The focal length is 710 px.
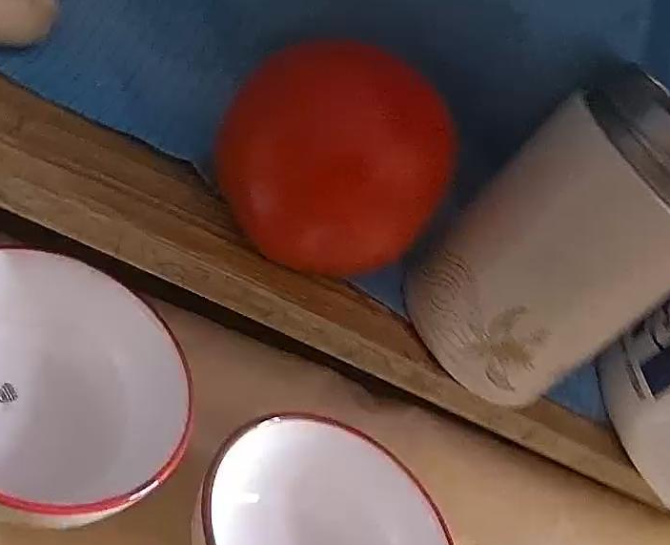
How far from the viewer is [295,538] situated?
0.726 feet

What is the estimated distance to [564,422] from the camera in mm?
254

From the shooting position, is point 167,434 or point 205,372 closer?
point 167,434

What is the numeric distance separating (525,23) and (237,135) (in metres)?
0.093

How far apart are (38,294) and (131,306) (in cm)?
3.0

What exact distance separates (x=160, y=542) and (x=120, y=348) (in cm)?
6.0

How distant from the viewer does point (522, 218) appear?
20.8cm

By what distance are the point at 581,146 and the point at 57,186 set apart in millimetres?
147

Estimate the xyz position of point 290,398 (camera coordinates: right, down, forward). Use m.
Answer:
(-0.017, 0.046, 0.260)

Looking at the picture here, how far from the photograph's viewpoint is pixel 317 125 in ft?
0.637

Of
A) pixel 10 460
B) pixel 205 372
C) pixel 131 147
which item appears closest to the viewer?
pixel 10 460

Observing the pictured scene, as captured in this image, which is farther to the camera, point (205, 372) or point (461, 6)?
point (205, 372)

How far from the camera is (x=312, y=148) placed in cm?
19.5

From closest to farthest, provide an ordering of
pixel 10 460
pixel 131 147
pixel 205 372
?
1. pixel 10 460
2. pixel 131 147
3. pixel 205 372

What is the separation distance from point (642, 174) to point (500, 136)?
0.180 feet

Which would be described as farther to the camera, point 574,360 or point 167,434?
point 574,360

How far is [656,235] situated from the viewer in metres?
0.190

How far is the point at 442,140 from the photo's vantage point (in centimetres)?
20.7

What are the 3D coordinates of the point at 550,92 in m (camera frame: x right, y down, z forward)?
(0.068, -0.059, 0.217)

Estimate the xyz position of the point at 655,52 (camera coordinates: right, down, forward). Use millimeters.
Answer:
(101, -74, 206)

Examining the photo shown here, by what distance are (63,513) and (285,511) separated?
3.32 inches

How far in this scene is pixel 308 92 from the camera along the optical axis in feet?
0.641

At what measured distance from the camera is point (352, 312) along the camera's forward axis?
0.224m
